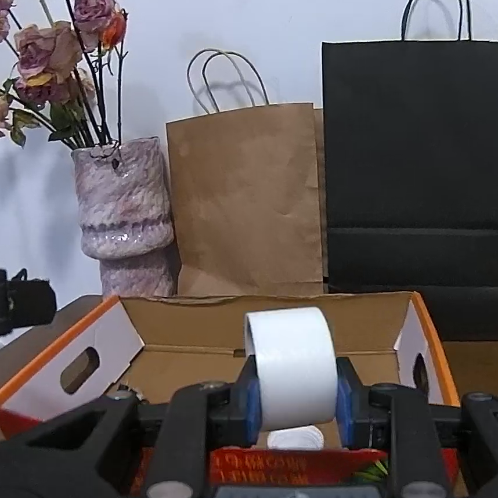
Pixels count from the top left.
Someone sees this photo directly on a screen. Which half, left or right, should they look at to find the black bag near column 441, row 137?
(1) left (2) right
2
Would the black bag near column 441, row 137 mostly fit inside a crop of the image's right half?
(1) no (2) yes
2
